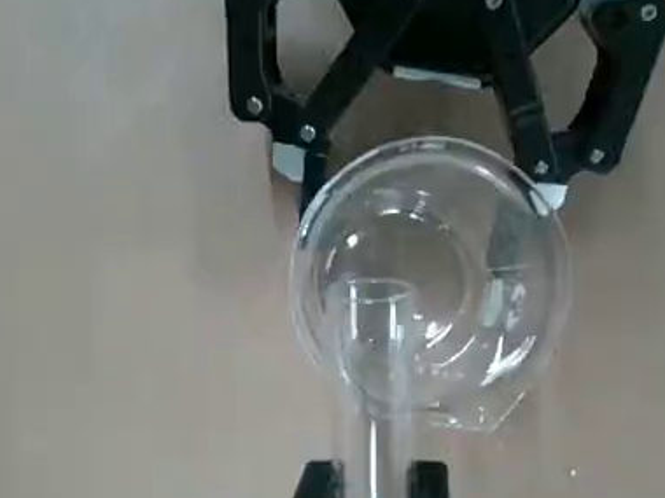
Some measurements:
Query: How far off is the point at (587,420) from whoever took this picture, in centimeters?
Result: Approx. 27.6 centimeters.
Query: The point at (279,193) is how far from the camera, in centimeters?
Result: Approx. 27.9 centimeters.
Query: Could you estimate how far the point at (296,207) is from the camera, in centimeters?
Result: Approx. 27.9 centimeters.
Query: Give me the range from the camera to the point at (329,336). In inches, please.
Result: Approx. 9.0 inches.
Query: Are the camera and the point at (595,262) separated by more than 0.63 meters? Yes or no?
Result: No.
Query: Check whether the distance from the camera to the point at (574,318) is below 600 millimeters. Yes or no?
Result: Yes.
